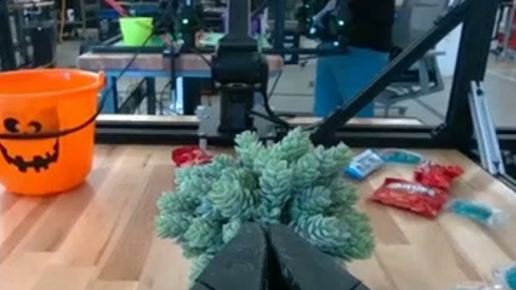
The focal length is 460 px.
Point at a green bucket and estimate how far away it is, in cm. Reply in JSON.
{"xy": [135, 25], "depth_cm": 201.2}
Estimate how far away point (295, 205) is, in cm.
30.1
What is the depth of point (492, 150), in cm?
67.3
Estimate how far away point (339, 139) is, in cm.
77.7
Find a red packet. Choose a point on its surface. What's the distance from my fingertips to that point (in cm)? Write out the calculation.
Where the fingertips would meet: at (269, 247), depth ≈ 11.0 cm
Red packet: at (402, 193), depth ≈ 57.5 cm
Ahead = object depth − fingertip depth = 57.5 − 11.0 = 46.5 cm
Right of the fingertips ≈ 20.9 cm
Down from the fingertips ≈ 1.4 cm
Straight-line distance = √(ahead² + right² + down²) = √(46.5² + 20.9² + 1.4²) = 51.0 cm
